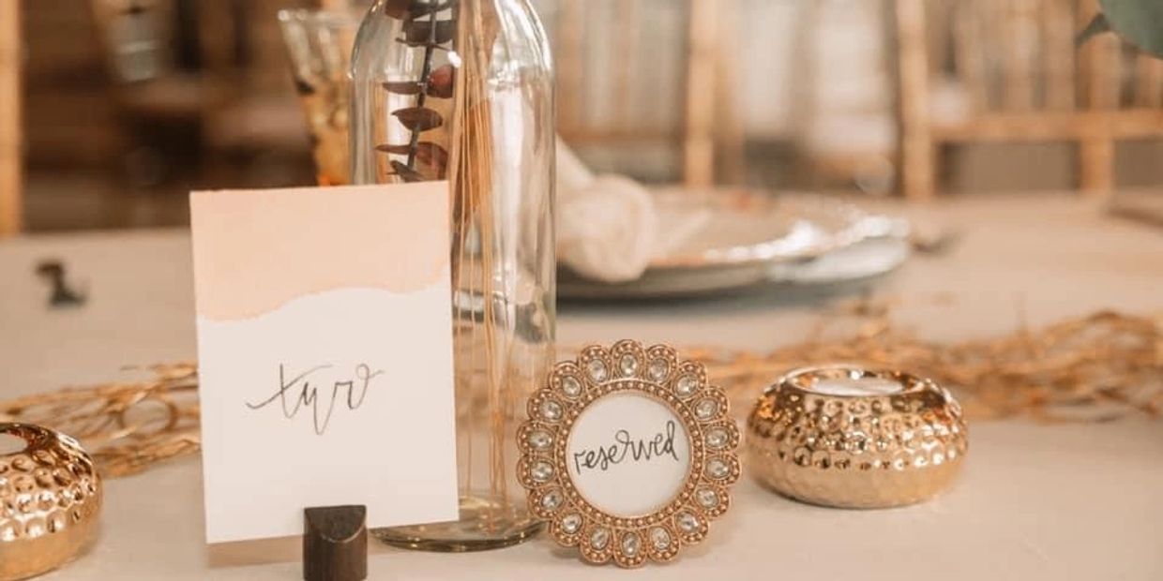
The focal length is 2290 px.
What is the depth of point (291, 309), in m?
0.914
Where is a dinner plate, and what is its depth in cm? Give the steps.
Pixel: (752, 245)
Edge pixels: (561, 274), (906, 224)
Span in pixels = √((906 − 561)² + (274 − 224)²) = 349 px
Actual span ≈ 24.0 cm
Depth = focal length × actual span ÷ span in pixels = 2290 × 24.0 ÷ 349 = 157.5 cm
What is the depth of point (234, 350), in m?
0.910
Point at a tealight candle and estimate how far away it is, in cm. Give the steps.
Pixel: (857, 386)
Edge pixels: (812, 386), (904, 386)
Span in pixels = 904 − 812 = 92 px
Actual span ≈ 4.2 cm
Depth = focal length × actual span ÷ span in pixels = 2290 × 4.2 ÷ 92 = 104.5 cm
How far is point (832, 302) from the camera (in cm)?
153.1
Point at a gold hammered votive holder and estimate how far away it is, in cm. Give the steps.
Pixel: (856, 437)
Edge pixels: (747, 435), (968, 441)
Span in pixels = √((968 − 747)² + (441 − 435)²) = 221 px
Actual span ≈ 9.7 cm
Depth = focal length × actual span ÷ span in pixels = 2290 × 9.7 ÷ 221 = 100.5 cm
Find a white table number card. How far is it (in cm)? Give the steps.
Pixel: (324, 357)
Edge pixels: (299, 531), (324, 189)
Span in pixels = √((324 − 299)² + (531 − 189)²) = 343 px
Actual span ≈ 13.7 cm
Depth = focal length × actual span ÷ span in pixels = 2290 × 13.7 ÷ 343 = 91.5 cm
